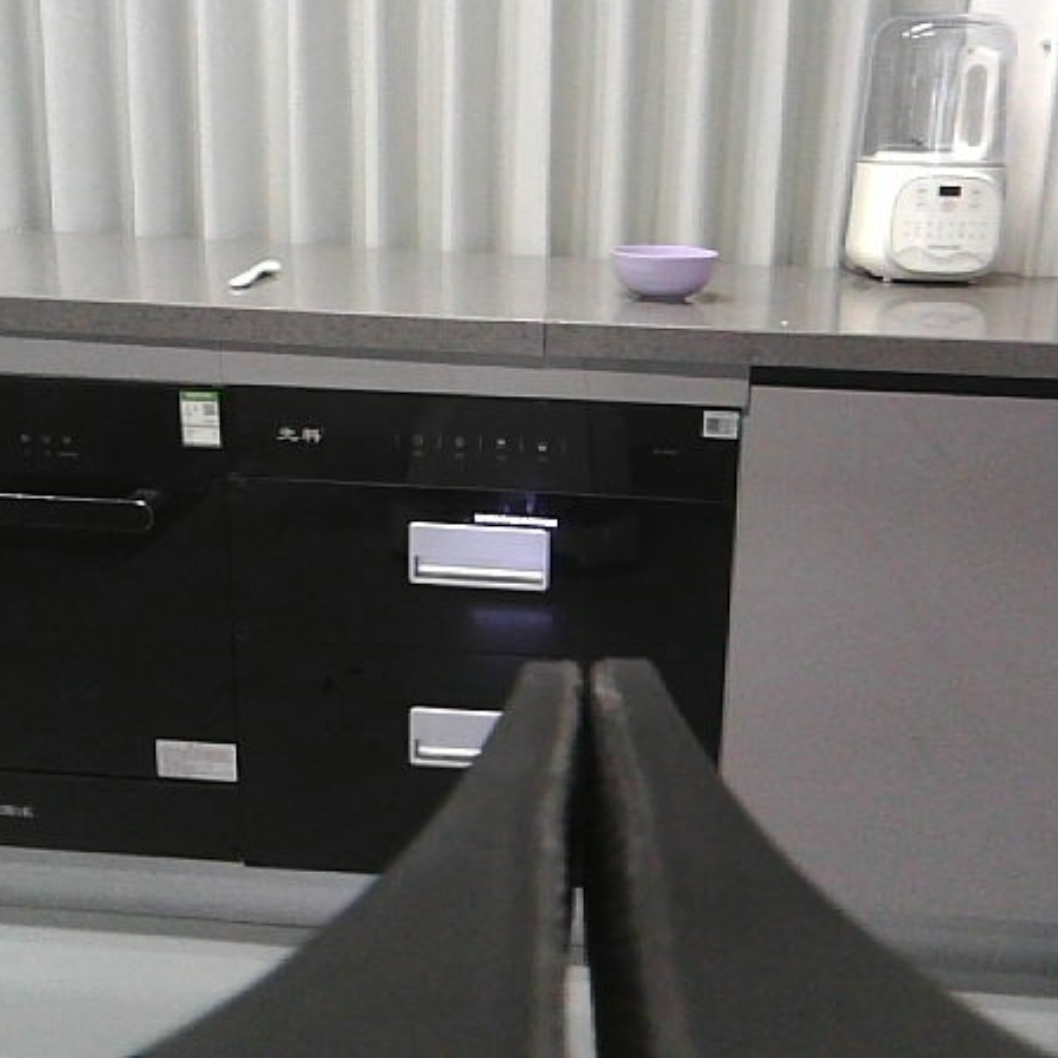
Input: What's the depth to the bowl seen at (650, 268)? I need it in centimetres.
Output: Roughly 137.7 cm
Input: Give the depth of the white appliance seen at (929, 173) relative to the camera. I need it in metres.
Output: Roughly 1.589 m
